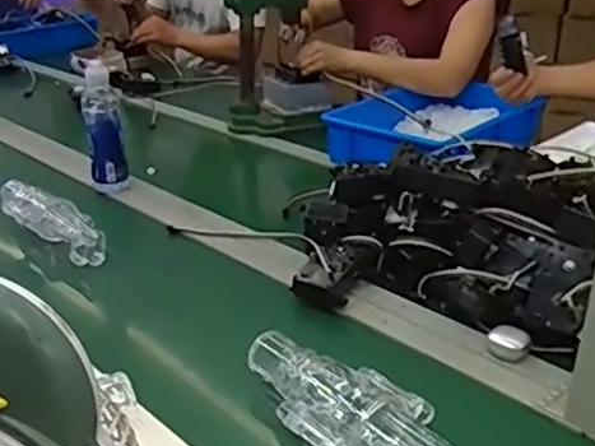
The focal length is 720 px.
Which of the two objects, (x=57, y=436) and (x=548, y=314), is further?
(x=548, y=314)

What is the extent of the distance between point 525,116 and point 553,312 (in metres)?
0.72

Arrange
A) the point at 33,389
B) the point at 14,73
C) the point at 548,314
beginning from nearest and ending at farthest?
1. the point at 33,389
2. the point at 548,314
3. the point at 14,73

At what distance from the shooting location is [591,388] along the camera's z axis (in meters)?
0.72

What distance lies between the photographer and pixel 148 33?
216.9 cm

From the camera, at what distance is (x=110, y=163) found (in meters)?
1.29

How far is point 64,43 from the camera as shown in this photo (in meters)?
2.51

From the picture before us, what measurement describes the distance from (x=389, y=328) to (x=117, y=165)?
638mm

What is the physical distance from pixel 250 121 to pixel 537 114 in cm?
58.6

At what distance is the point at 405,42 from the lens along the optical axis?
1771 millimetres

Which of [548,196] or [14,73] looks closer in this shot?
[548,196]

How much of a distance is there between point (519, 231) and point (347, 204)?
23.7cm

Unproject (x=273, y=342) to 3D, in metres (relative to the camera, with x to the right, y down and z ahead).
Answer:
(-0.029, 0.131, 0.785)

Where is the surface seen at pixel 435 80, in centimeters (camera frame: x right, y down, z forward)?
(28.7, -30.3, 160.7)

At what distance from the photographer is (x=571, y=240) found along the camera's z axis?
2.947ft

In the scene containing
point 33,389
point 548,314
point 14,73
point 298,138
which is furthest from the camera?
point 14,73

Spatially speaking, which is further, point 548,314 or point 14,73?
point 14,73

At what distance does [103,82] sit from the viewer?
123.4 cm

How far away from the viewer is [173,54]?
221.5 centimetres

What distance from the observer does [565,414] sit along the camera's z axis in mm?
747

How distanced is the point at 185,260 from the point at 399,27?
0.91 m

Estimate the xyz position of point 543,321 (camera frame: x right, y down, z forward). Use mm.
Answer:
(276, 114, 852)

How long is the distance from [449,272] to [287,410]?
0.33 metres
